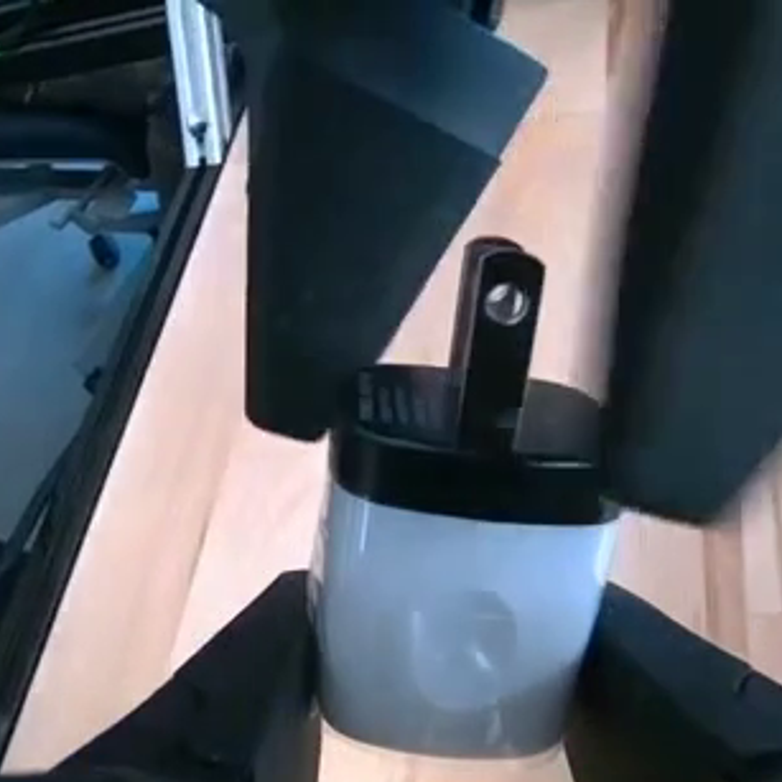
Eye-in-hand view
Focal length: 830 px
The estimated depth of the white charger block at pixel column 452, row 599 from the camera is 7.9 centimetres.
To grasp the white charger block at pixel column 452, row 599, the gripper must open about 2.8 centimetres.
